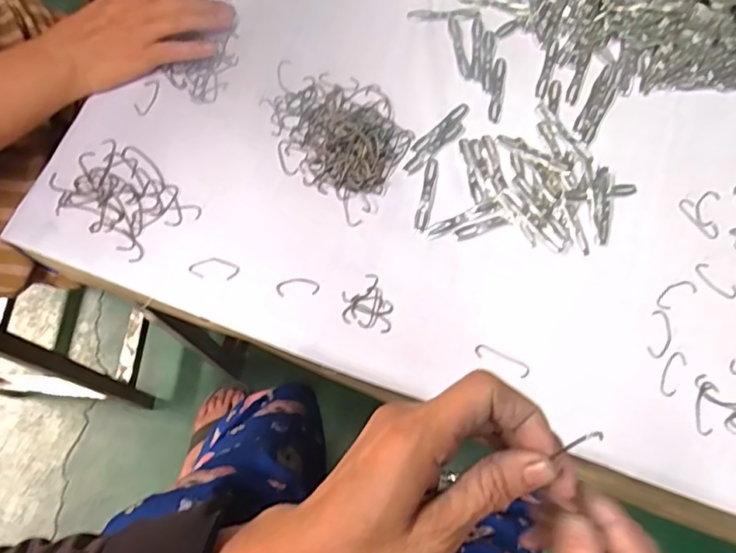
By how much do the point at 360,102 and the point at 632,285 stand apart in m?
0.278

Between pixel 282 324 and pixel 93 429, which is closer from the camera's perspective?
pixel 282 324

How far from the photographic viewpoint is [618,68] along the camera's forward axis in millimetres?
518

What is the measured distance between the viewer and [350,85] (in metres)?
0.506

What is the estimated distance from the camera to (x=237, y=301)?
0.438 meters

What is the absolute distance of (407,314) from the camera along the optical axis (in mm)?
436

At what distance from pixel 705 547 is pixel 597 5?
3.450 ft

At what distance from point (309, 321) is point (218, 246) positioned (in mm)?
97

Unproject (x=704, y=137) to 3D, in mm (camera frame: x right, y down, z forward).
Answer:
(302, -124, 501)

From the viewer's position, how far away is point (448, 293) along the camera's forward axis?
0.444 metres

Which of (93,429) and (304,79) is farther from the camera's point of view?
(93,429)

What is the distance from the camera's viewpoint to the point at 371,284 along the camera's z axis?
0.444 m

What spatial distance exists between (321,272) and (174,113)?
19.9 centimetres

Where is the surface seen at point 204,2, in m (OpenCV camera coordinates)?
(-0.146, -0.245, 0.499)

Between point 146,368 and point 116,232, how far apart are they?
799 millimetres

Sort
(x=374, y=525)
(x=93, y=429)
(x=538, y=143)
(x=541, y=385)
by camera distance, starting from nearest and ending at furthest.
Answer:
(x=374, y=525) → (x=541, y=385) → (x=538, y=143) → (x=93, y=429)

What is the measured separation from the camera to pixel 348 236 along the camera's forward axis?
1.501 feet

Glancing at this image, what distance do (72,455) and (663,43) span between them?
47.67 inches

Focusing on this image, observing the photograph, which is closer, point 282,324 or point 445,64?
point 282,324

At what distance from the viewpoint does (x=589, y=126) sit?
49.8cm

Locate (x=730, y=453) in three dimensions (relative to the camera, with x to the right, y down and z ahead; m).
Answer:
(0.267, 0.130, 0.411)

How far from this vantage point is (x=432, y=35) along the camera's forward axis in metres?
0.524

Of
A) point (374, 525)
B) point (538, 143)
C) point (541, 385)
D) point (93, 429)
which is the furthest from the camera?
point (93, 429)
